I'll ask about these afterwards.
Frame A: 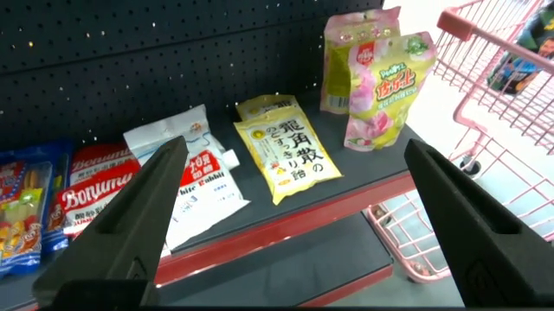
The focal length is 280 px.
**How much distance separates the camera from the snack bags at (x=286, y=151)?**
50.6 cm

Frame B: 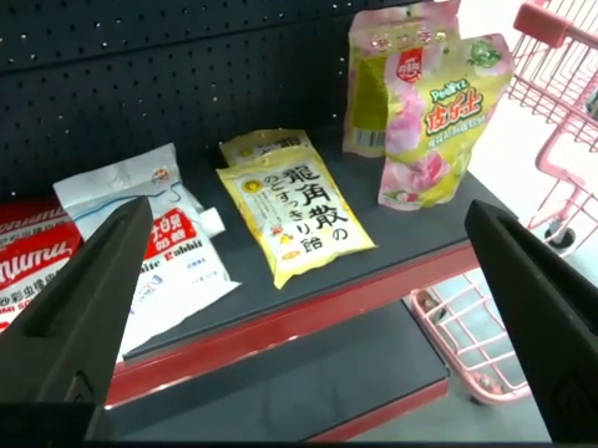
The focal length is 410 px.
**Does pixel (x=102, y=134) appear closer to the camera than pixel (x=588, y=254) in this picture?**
yes

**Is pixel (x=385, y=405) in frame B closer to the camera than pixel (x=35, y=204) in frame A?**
no

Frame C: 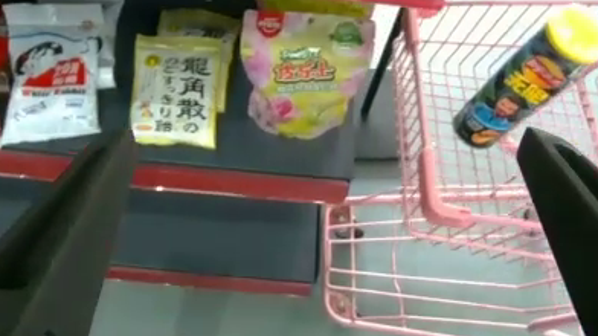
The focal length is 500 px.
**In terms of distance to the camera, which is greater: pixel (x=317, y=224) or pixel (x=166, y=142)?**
pixel (x=317, y=224)

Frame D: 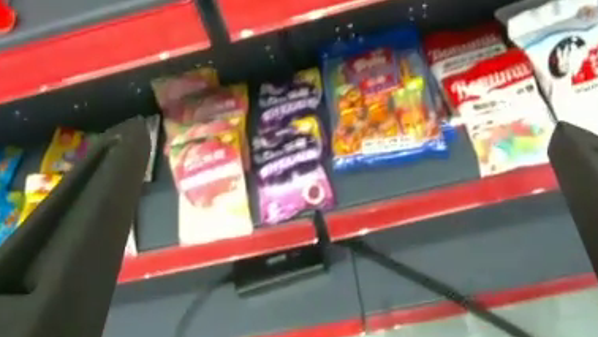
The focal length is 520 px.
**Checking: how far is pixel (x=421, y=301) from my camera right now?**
101.8 cm

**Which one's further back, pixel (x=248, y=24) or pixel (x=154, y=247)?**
pixel (x=154, y=247)

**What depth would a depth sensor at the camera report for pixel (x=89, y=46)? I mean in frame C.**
73.5 cm

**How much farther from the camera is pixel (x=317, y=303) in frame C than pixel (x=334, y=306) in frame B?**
70.4 cm

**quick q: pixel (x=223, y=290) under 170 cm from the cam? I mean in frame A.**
yes

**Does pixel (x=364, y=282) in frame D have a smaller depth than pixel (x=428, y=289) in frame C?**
yes

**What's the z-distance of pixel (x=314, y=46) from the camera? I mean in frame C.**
64.1 cm

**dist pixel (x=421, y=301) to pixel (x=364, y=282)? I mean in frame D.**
11.9 cm

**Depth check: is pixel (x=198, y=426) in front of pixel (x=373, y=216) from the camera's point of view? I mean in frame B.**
no

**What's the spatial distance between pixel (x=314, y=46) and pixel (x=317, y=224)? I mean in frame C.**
55.2 cm

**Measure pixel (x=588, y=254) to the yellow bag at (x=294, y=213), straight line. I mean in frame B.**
114.2 cm

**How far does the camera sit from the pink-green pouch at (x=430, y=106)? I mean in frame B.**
46.1 cm

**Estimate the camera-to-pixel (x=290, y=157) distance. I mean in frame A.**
49.9 cm

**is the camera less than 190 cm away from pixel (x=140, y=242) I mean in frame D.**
yes

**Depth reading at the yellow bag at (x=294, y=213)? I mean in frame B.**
49.4 cm

